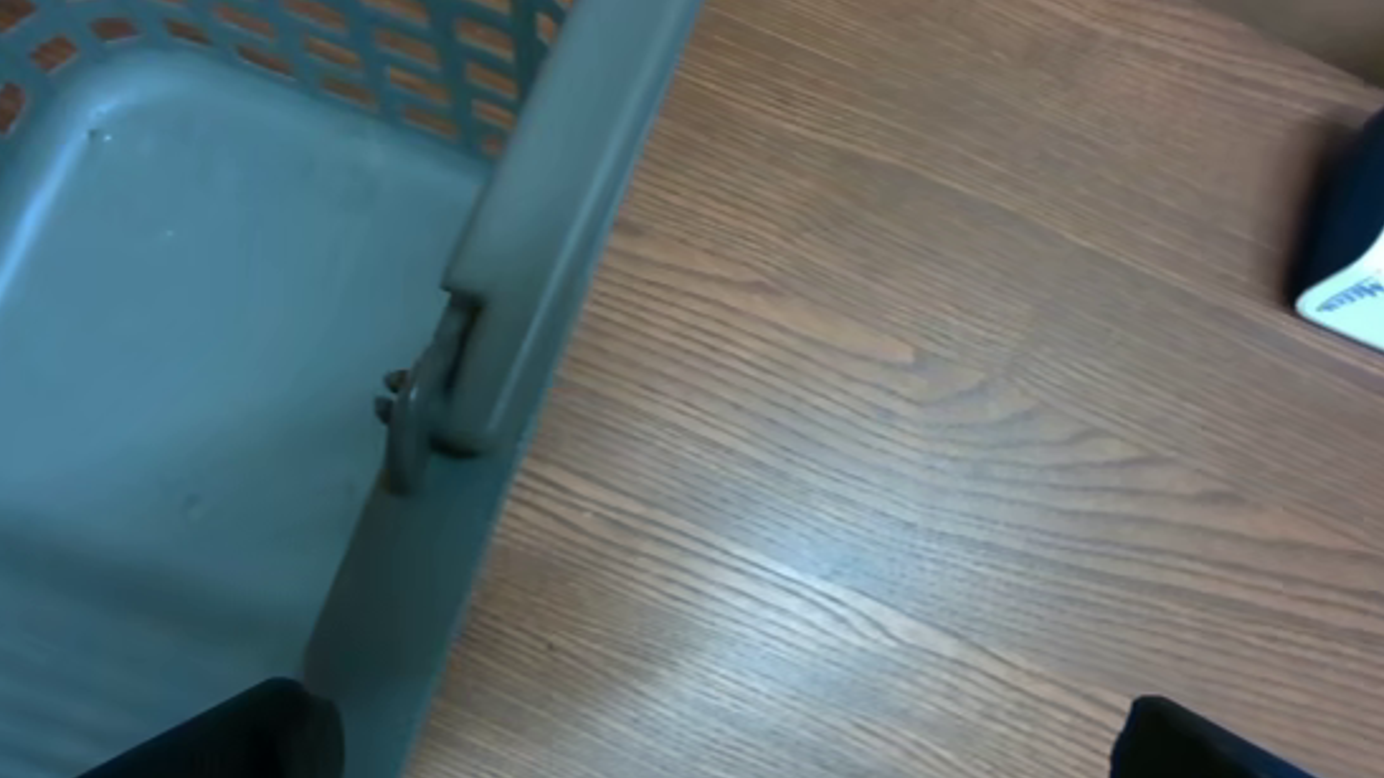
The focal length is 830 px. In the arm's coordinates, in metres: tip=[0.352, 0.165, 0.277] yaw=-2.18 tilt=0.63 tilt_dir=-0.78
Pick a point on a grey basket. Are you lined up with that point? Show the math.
Grey basket: at (221, 160)
Going straight down, the gripper lands at: (635, 613)
Error right in the picture ~ -0.195 m
Error up in the picture ~ 0.202 m
Picture right, in the arm's axes = (cos(yaw), sin(yaw)) = (cos(-2.18), sin(-2.18)) = (-0.572, -0.820)
Picture up, in the arm's axes = (-sin(yaw), cos(yaw)) = (0.820, -0.572)
Move = error right * picture right + error up * picture up = -0.195 * (-0.572, -0.820) + 0.202 * (0.820, -0.572) = (0.277, 0.044) m
Goal = tip + move = (0.352, 0.165) + (0.277, 0.044) = (0.629, 0.209) m
Length of the move = sqrt(0.277**2 + 0.044**2) = 0.280 m
Lined up (within 0.02 m)? 0.280 >= 0.02, so no
